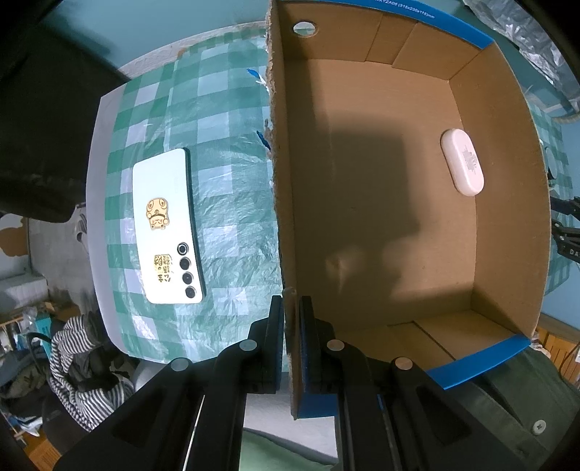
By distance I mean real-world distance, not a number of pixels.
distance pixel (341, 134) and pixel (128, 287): I get 28.9 centimetres.
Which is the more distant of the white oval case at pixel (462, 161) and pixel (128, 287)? Looks like pixel (128, 287).
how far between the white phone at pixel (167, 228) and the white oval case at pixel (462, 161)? Around 30.9 centimetres, point to point.
